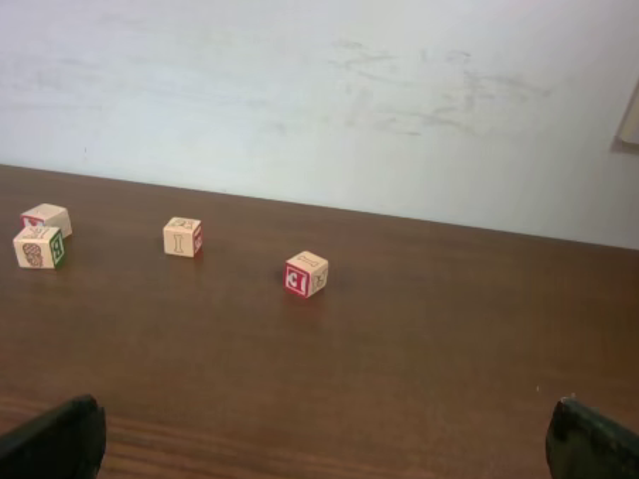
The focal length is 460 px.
How far are you from the block at <40, 239>? Measure from the fingertips. In metres, please.
Answer:
The fingertips are 0.417 m from the block at <40, 239>.
